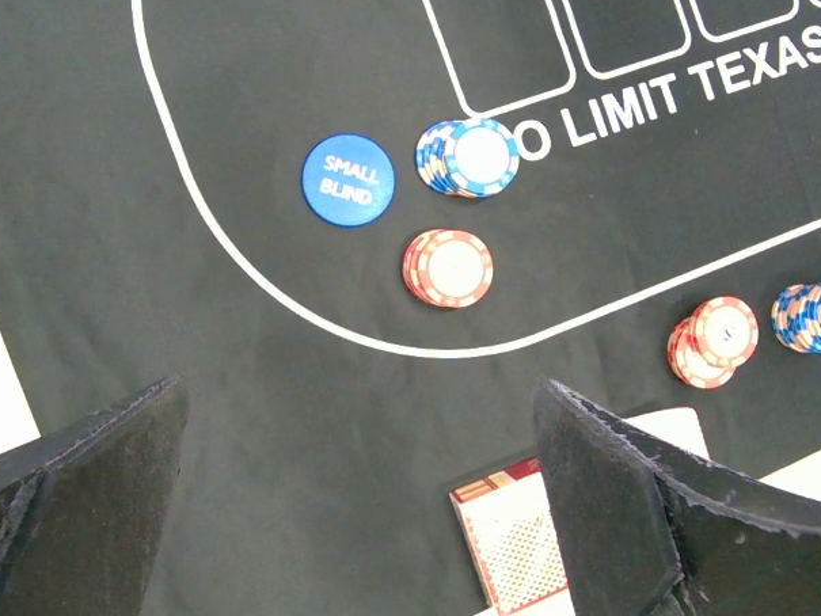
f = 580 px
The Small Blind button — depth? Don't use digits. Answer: Thirty-one centimetres
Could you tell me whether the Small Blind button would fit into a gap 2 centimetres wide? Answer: No
